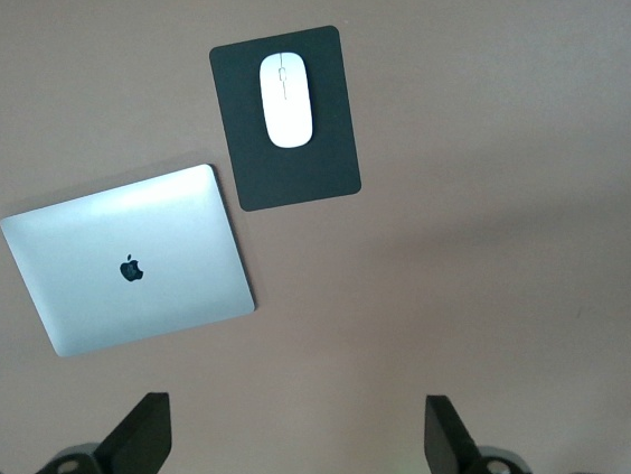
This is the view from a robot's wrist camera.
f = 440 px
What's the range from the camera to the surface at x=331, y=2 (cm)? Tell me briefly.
The camera sees the surface at x=331, y=2 at a depth of 54.0 centimeters.
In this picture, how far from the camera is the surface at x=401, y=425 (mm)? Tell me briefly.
The estimated depth of the surface at x=401, y=425 from the camera is 652 millimeters.
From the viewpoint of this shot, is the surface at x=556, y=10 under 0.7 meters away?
yes
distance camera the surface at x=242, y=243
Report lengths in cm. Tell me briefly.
Relative to the camera, the surface at x=242, y=243 sits at a depth of 60.1 centimeters.
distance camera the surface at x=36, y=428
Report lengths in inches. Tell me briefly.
Measured from the camera, the surface at x=36, y=428 is 26.3 inches away.
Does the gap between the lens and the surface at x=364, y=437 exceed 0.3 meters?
yes
